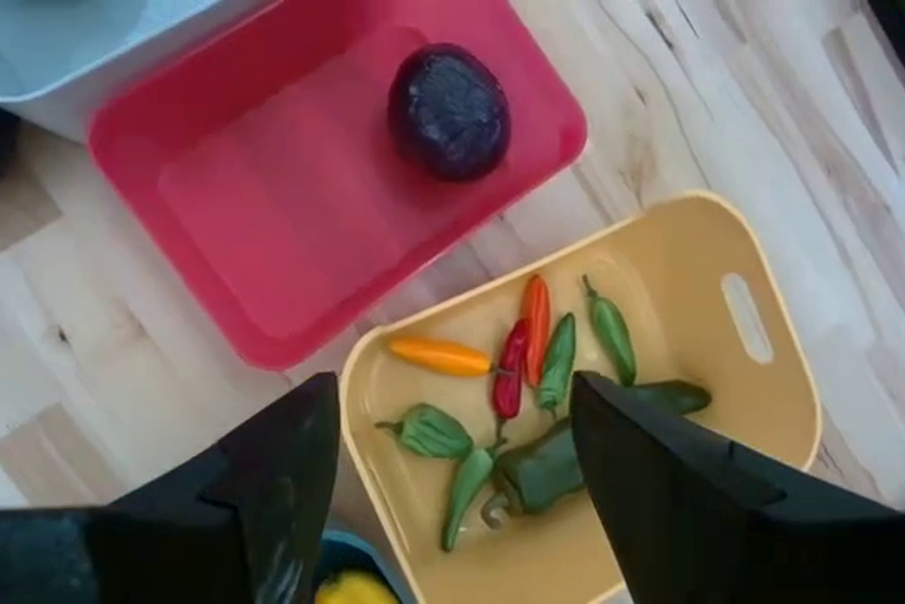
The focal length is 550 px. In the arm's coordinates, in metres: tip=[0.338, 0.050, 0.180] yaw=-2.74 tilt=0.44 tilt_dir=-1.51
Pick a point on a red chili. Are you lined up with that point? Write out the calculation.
Red chili: pixel (511, 358)
Spot straight below the gripper: (374, 361)
Offset right in the image ≈ 0.073 m
Offset up in the image ≈ 0.001 m
Image right, in the arm's axes = (cos(yaw), sin(yaw)) = (cos(-2.74), sin(-2.74)) = (-0.920, -0.391)
Image up, in the arm's axes = (-sin(yaw), cos(yaw)) = (0.391, -0.920)
Move = offset right × image right + offset up × image up = 0.073 × (-0.920, -0.391) + 0.001 × (0.391, -0.920) = (-0.067, -0.029) m
Goal = tip + move = (0.338, 0.050) + (-0.067, -0.029) = (0.271, 0.021) m
Length of the move = √((-0.067)² + (-0.029)²) = 0.073 m
Lined up (within 0.02 m)? 0.073 ≥ 0.02, so no
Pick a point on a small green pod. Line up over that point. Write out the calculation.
Small green pod: pixel (429, 433)
Spot straight below the gripper: (374, 361)
Offset right in the image ≈ 0.027 m
Offset up in the image ≈ -0.038 m
Image right, in the arm's axes = (cos(yaw), sin(yaw)) = (cos(-2.74), sin(-2.74)) = (-0.920, -0.391)
Image up, in the arm's axes = (-sin(yaw), cos(yaw)) = (0.391, -0.920)
Move = offset right × image right + offset up × image up = 0.027 × (-0.920, -0.391) + (-0.038) × (0.391, -0.920) = (-0.040, 0.024) m
Goal = tip + move = (0.338, 0.050) + (-0.040, 0.024) = (0.298, 0.074) m
Length of the move = √((-0.040)² + 0.024²) = 0.047 m
Lined up to begin with (within 0.02 m)? 0.047 ≥ 0.02, so no
